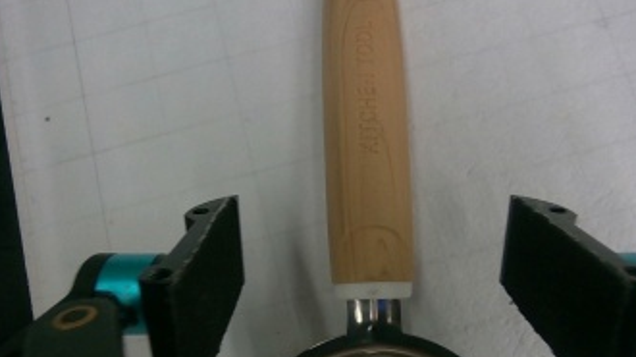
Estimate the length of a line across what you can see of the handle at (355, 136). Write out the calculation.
Physical span ≈ 2.2 cm
Endpoints: (324, 138), (406, 135)
Span in pixels = √((406 − 324)² + (138 − 135)²) = 82 px
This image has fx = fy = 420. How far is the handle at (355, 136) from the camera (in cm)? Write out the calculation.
Distance from the camera = focal length × physical span / span in pixels = 420 × 2.2 / 82 = 11.3 cm
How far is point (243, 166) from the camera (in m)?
0.128
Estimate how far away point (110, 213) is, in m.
0.128
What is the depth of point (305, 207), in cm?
12.5
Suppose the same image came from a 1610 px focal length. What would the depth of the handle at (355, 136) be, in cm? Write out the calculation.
Distance from the camera = focal length × physical span / span in pixels = 1610 × 2.2 / 82 = 43.2 cm
